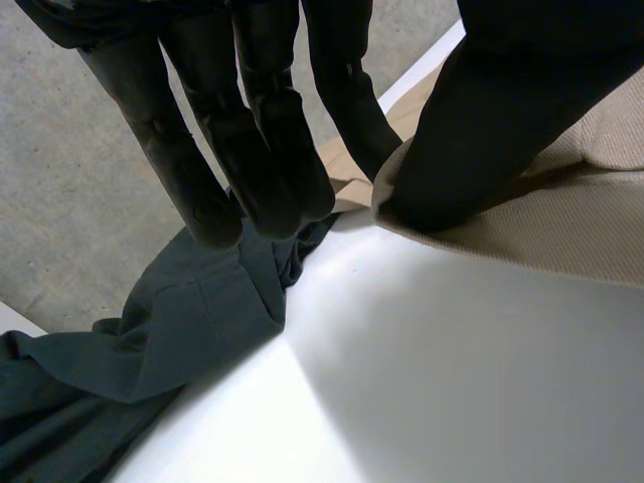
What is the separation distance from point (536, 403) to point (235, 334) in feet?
0.571

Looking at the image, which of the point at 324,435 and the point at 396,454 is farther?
the point at 324,435

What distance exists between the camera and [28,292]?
20.95 inches

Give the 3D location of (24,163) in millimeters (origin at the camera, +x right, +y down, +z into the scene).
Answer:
(-383, -105, 503)

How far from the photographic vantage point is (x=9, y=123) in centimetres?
49.0

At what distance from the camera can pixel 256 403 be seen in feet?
0.659

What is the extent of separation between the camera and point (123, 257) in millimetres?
559

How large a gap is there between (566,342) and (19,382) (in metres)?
0.288

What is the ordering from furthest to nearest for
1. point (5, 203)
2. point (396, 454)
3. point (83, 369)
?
point (5, 203), point (83, 369), point (396, 454)

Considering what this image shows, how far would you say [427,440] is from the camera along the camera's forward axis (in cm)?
12.3

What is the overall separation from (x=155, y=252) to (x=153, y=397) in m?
0.361

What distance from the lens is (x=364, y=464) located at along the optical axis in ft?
0.437

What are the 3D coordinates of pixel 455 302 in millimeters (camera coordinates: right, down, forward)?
(54, 23, 160)

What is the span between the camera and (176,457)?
0.691ft

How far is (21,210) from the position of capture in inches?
20.15

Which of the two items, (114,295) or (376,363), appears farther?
(114,295)

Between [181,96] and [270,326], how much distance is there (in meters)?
0.424

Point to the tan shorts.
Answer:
(575, 221)
